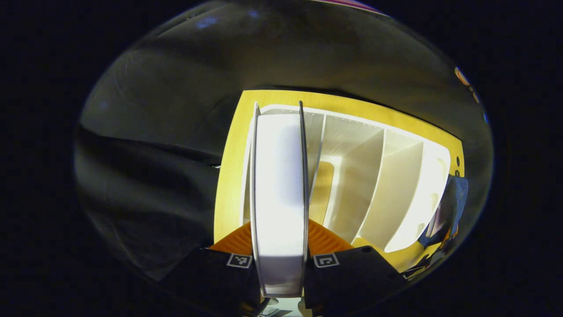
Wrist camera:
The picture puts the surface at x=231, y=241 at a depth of 3.4 in.
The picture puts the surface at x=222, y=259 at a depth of 2.3 in.
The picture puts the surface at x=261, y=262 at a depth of 2.9 in.
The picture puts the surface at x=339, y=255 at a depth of 2.4 in.
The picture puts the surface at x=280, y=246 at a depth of 3.0 in.
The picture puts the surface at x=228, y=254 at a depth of 2.5 in.
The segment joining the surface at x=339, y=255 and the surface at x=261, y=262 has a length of 2.1 in.
